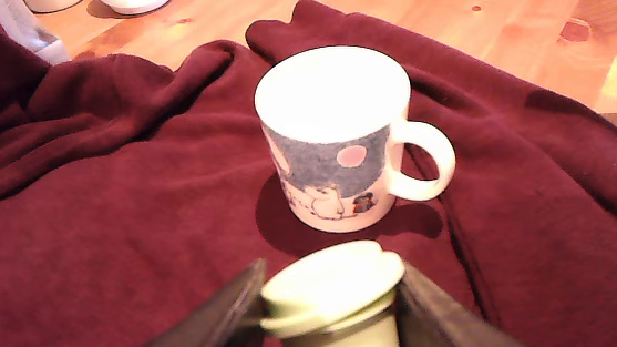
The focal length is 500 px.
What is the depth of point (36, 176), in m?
0.363
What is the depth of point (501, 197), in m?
0.280
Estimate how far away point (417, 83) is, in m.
0.350
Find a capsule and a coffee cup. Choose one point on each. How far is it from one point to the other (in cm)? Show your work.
Capsule: at (337, 315), depth ≈ 10.2 cm
Coffee cup: at (337, 149), depth ≈ 24.3 cm
Gap across the image ≈ 3.9 cm
Depth gap = 24.3 − 10.2 = 14.1 cm
Total distance = √(gap across the image² + depth gap²) = √(3.9² + 14.1²) = 14.6 cm
